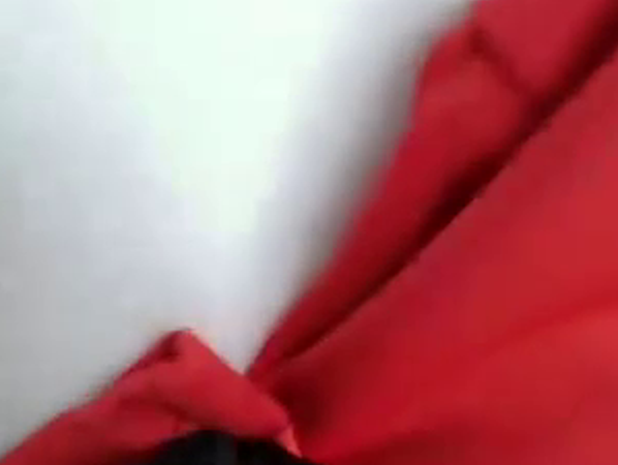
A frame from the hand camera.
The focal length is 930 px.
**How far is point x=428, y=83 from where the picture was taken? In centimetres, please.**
11.0

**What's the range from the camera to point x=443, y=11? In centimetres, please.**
10.3

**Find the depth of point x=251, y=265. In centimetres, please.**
11.4

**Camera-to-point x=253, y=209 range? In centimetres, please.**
11.0

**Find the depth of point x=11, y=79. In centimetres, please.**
10.2

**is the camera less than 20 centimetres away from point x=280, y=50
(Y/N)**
Y

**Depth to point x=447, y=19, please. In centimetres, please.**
10.4

